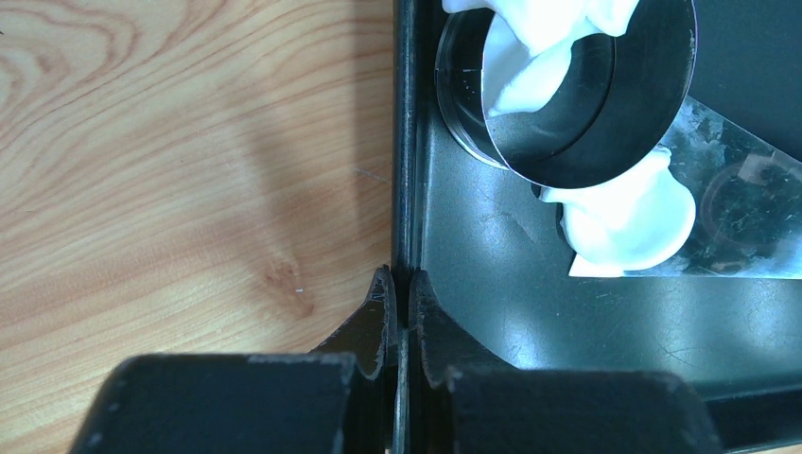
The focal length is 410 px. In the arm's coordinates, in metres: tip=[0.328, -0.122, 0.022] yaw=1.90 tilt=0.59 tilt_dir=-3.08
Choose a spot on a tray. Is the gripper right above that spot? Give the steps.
Tray: pixel (708, 328)
Where the gripper would land: (398, 264)
Offset right in the picture ≈ 0.162 m
Offset up in the picture ≈ -0.048 m
Picture right, in the arm's axes = (cos(yaw), sin(yaw)) = (cos(1.90), sin(1.90)) = (-0.323, 0.946)
Picture up, in the arm's axes = (-sin(yaw), cos(yaw)) = (-0.946, -0.323)
Move = offset right · picture right + offset up · picture up = 0.162 · (-0.323, 0.946) + (-0.048) · (-0.946, -0.323) = (-0.007, 0.169) m
New position = tip + move = (0.328, -0.122) + (-0.007, 0.169) = (0.321, 0.047) m
Length of the move = √((-0.007)² + 0.169²) = 0.169 m
Lined up (within 0.02 m)? 0.169 ≥ 0.02, so no
